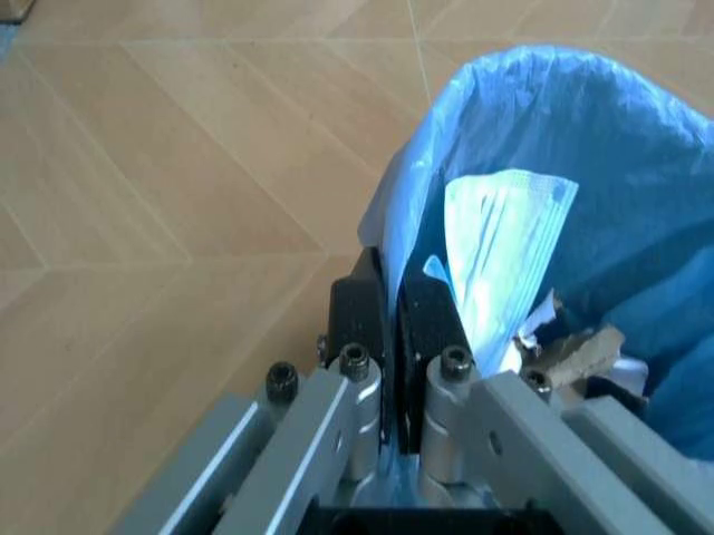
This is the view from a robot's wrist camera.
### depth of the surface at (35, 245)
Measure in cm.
52.9

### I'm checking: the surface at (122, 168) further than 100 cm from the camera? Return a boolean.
false

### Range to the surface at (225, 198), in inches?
22.7

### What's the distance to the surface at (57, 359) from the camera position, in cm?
46.6

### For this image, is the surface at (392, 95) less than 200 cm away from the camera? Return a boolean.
true

